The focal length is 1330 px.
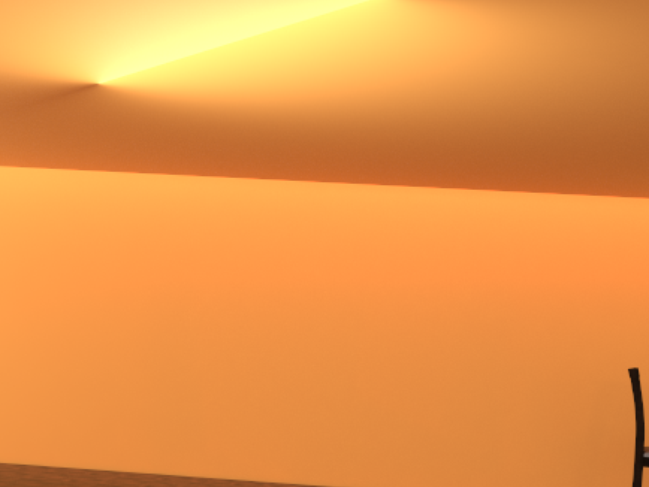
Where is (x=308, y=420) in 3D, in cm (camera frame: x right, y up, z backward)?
(-9, -103, -767)

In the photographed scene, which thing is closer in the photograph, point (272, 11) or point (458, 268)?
point (272, 11)

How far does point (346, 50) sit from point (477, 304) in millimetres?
3714

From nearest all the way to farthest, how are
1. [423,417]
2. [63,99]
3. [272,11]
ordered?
1. [272,11]
2. [63,99]
3. [423,417]

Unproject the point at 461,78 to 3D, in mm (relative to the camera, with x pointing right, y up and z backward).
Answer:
(451, 540, -4433)

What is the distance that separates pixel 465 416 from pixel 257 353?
1.26 meters

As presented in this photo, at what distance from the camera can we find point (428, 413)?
7.60 metres

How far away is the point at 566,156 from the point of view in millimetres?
5915

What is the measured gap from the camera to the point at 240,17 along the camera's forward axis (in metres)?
3.81

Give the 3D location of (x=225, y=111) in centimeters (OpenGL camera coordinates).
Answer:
(-39, 52, -533)

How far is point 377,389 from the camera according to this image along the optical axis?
764 centimetres

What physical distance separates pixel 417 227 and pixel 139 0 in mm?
4182

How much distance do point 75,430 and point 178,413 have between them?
0.63 meters

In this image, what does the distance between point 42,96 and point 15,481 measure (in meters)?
2.50

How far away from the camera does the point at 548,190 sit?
7107mm

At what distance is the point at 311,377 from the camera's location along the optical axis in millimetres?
7687

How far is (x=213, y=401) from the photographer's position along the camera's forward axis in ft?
25.4

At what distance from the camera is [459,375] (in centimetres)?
761

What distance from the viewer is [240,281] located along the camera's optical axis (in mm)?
7778

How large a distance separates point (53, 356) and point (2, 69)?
3369 millimetres

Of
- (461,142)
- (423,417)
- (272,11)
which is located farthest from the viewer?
(423,417)

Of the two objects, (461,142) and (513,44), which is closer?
(513,44)

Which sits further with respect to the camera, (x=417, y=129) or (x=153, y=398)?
(x=153, y=398)
